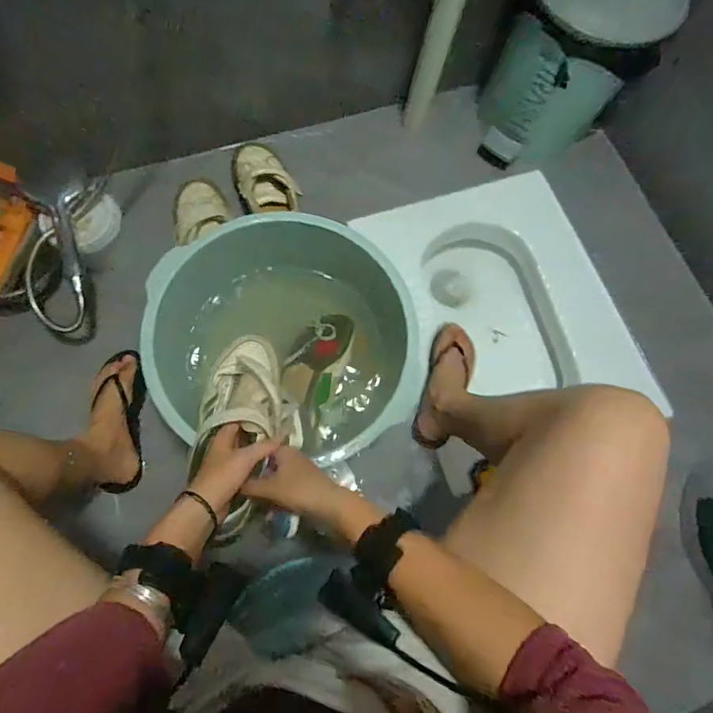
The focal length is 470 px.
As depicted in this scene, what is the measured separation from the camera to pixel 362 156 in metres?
1.063

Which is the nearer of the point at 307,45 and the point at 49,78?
the point at 49,78

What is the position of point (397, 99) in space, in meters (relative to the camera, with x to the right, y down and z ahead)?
(0.086, -0.560, 0.989)

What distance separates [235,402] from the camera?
53.1 cm

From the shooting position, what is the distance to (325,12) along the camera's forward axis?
85.1cm

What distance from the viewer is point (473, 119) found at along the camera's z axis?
99.1cm

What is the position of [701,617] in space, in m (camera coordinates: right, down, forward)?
(0.596, 0.450, 0.877)

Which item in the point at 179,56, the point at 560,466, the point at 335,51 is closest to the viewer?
the point at 560,466

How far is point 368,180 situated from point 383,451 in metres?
0.639

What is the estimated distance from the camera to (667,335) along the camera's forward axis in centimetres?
106.4

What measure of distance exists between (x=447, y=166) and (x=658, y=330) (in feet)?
1.949

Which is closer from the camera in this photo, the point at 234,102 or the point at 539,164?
the point at 234,102

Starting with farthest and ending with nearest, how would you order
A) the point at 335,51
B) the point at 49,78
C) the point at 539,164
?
the point at 539,164, the point at 335,51, the point at 49,78

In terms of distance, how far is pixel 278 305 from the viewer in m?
0.782

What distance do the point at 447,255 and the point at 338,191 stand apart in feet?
1.003

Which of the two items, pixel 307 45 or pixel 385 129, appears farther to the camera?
pixel 385 129

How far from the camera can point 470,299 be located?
1.058 metres

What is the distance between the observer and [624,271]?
1.141 metres

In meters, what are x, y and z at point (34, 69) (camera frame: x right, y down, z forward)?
(-0.507, -0.453, 0.679)

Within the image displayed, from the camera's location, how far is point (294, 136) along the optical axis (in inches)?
39.89

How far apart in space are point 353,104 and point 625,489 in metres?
0.906

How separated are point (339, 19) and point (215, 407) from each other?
79.5 centimetres

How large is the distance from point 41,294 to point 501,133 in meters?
0.960
